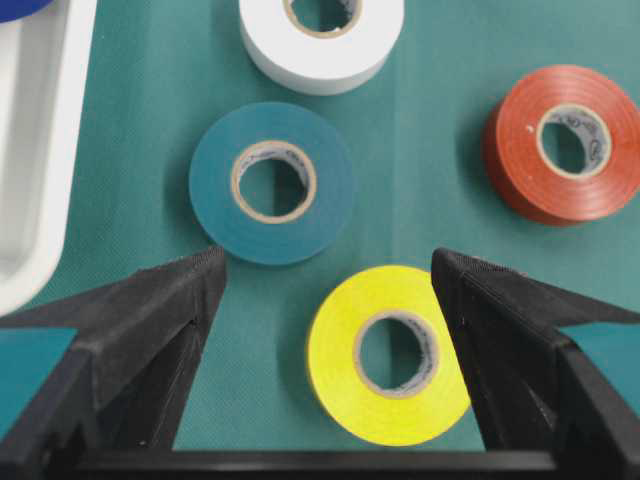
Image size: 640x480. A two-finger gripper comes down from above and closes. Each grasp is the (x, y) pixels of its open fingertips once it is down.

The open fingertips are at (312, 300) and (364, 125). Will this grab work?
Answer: No

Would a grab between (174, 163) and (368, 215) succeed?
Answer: Yes

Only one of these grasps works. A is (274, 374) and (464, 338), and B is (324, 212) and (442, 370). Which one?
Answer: A

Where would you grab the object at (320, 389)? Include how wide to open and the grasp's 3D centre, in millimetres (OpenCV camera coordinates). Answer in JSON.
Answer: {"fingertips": [[371, 461], [373, 251]], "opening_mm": 90, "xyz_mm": [28, 52, 278]}

